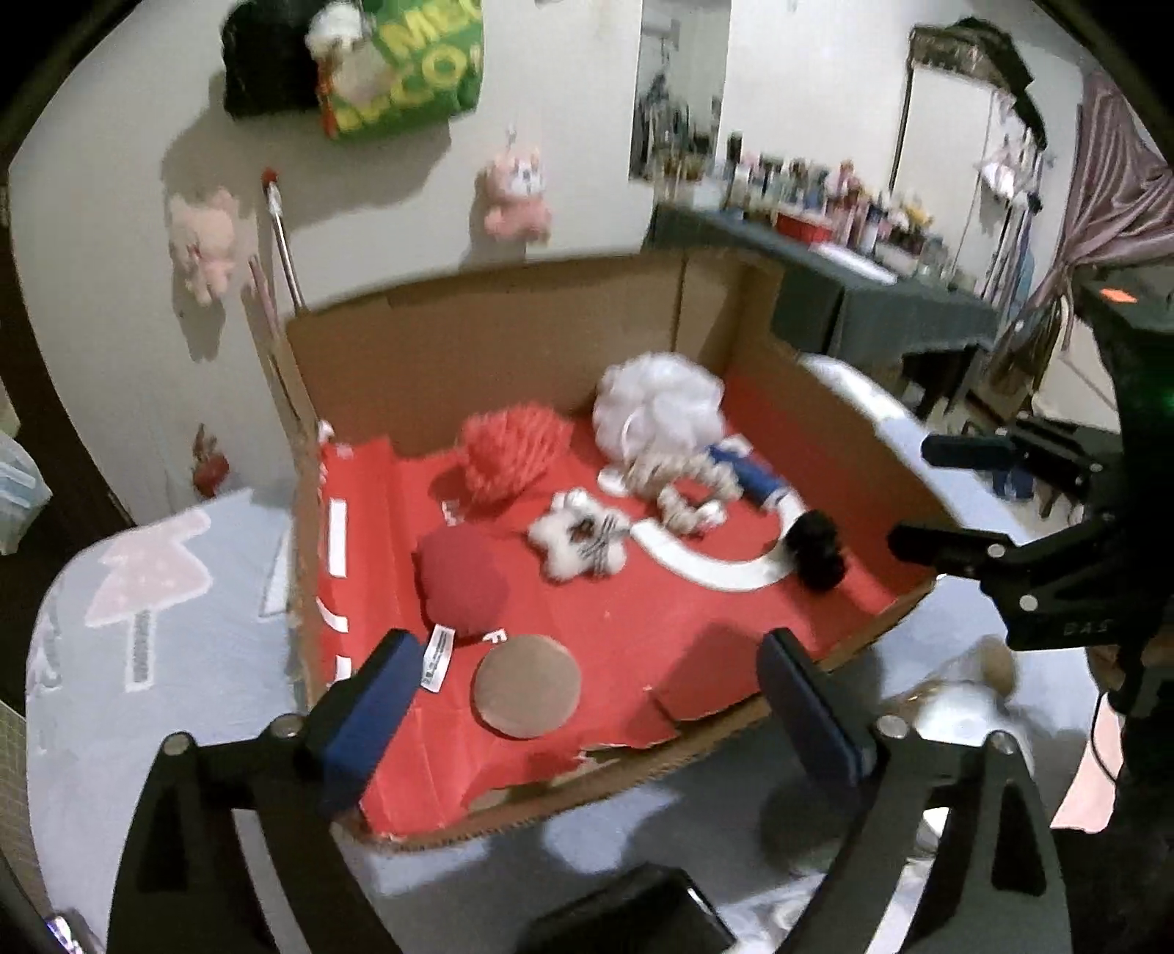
For the white furry toy versus the cardboard box at (478, 344) in the camera frame, the vertical direction is down.
Which way the blue roll moves to reach the dark red cushion at (461, 583), left or right in the image: left.
compared to the cardboard box at (478, 344), the blue roll is more to the right in this shot.
In image terms, the vertical direction the cardboard box at (478, 344) must move to reach the dark red cushion at (461, 583) is down.
The blue roll is placed, relative to the white furry toy, to the right in this shot.
